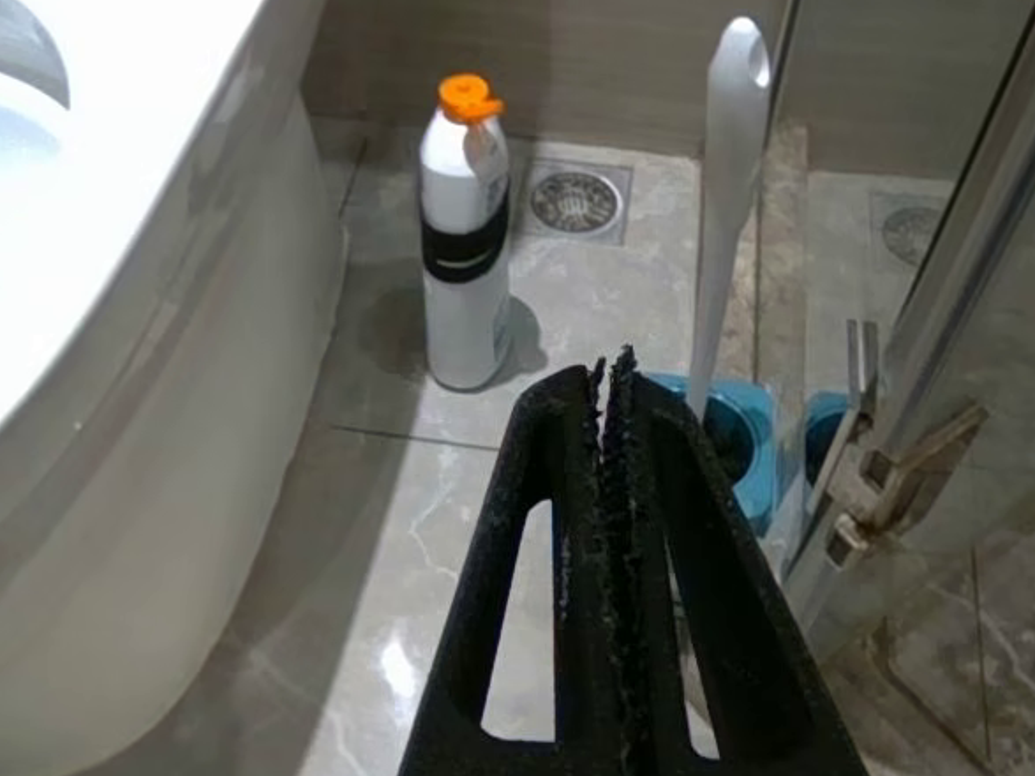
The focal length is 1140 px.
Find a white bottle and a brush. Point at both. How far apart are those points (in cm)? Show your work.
White bottle: pixel (468, 240), depth ≈ 79.2 cm
Brush: pixel (730, 179), depth ≈ 51.0 cm
Difference in the image plane ≈ 12.3 cm
Depth difference = 79.2 − 51.0 = 28.2 cm
Straight-line distance = √(difference in the image plane² + depth difference²) = √(12.3² + 28.2²) = 30.8 cm
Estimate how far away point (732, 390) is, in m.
0.703
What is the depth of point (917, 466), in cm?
47.9
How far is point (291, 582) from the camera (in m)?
0.826
